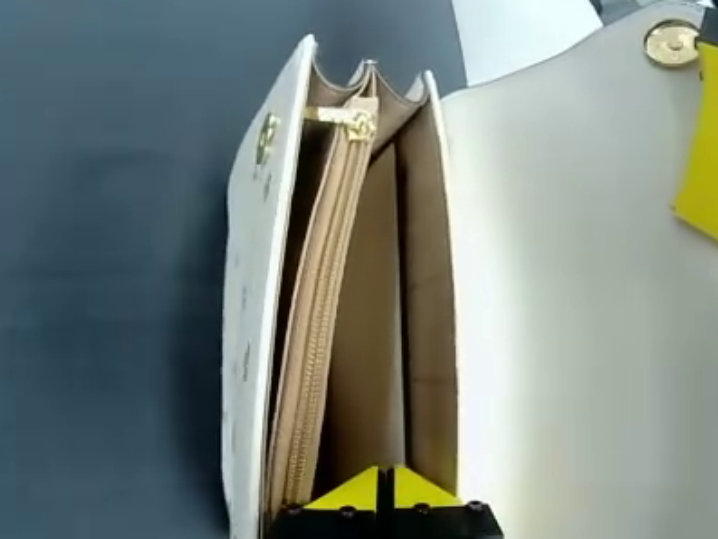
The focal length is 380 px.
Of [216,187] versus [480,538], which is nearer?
[480,538]

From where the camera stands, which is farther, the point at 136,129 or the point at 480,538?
the point at 136,129

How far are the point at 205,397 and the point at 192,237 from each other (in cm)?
8.1

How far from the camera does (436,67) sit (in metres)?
0.350

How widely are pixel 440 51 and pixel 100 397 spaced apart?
422 mm

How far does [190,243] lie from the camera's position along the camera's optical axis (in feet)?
0.602

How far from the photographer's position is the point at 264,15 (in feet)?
0.766

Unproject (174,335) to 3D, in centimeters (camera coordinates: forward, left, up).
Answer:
(17.0, 9.1, -3.0)

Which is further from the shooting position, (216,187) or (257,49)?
(257,49)

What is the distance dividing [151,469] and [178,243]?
0.370 ft

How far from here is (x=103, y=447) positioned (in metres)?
0.135

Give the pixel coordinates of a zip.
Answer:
[308, 328]

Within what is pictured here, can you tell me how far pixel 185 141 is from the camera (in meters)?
0.189

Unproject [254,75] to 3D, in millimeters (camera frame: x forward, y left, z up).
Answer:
(222, 69, 129)

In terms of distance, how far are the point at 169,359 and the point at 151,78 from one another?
158 millimetres

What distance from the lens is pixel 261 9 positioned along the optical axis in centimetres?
23.2

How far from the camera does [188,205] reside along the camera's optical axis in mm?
186

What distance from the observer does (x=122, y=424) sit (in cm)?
14.4
